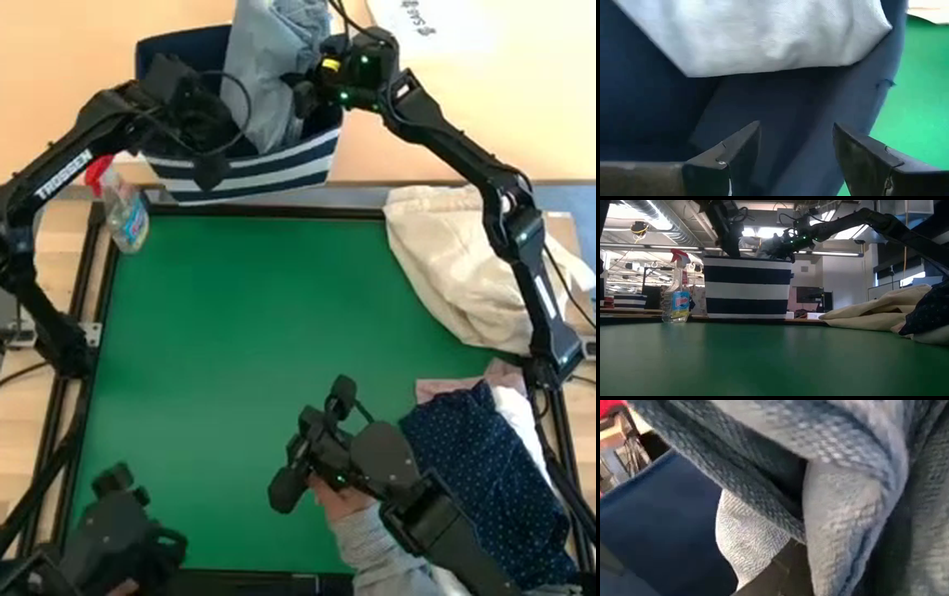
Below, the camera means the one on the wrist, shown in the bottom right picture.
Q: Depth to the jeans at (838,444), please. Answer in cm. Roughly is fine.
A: 7
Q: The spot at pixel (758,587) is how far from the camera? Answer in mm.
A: 65
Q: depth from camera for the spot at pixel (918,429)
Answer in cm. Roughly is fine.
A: 8
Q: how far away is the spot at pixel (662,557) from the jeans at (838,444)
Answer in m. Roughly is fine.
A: 0.35
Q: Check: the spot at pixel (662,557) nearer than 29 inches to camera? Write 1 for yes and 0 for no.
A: 1
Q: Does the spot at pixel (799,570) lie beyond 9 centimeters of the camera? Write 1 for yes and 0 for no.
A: 0
